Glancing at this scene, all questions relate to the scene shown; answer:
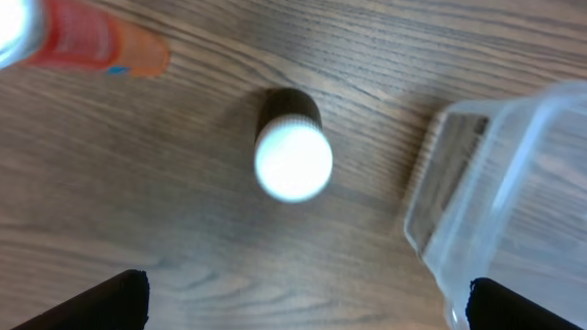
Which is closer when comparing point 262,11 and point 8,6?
point 8,6

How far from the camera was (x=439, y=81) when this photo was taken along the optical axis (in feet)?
0.75

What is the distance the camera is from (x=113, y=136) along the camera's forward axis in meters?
0.23

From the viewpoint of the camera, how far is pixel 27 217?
0.769ft

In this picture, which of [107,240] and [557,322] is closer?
[557,322]

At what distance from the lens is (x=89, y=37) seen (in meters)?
0.12

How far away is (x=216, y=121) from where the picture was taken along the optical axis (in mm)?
227

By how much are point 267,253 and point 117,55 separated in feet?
0.54

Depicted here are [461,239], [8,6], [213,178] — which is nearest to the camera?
[8,6]

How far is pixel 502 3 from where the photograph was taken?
22.0cm

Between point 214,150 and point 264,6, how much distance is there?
9.8cm

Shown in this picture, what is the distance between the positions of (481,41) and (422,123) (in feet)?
0.22

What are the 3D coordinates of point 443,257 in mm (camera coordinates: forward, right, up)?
(162, 75, -46)

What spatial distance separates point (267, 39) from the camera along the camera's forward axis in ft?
0.71

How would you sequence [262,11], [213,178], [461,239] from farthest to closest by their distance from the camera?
[213,178], [262,11], [461,239]

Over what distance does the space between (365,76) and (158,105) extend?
0.455ft

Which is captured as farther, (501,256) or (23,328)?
(501,256)

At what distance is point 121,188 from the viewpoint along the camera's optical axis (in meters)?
0.23

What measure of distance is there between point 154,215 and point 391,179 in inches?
6.75

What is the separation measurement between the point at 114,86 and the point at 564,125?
0.32 meters

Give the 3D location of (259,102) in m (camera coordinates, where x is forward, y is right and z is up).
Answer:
(0.226, -0.023, 0.042)

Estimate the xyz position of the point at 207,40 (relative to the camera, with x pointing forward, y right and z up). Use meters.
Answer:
(0.216, -0.054, 0.079)

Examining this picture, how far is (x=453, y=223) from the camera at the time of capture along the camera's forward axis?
0.529 ft
